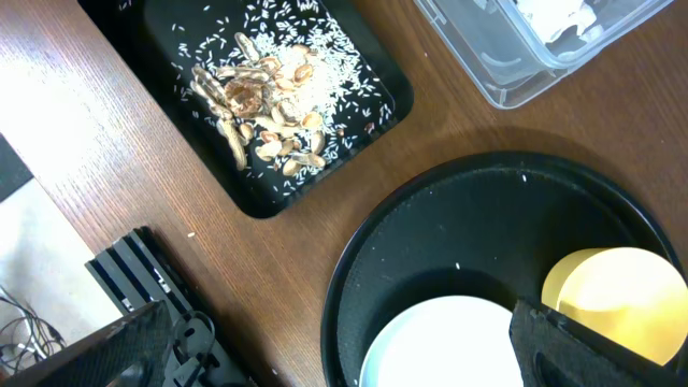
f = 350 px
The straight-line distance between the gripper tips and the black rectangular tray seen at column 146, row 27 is 37 cm.
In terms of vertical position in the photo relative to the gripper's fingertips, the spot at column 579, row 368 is further down.
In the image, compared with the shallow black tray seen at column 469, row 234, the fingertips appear lower.
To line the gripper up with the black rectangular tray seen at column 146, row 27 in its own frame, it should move 19 cm to the left and 7 cm up.
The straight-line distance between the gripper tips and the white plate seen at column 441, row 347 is 31 cm.
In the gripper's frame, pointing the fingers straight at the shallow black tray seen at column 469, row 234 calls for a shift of 13 cm to the right and 12 cm down.
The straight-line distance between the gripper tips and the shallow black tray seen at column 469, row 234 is 29 cm.
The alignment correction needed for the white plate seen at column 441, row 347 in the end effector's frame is 10 cm to the right and 23 cm down.
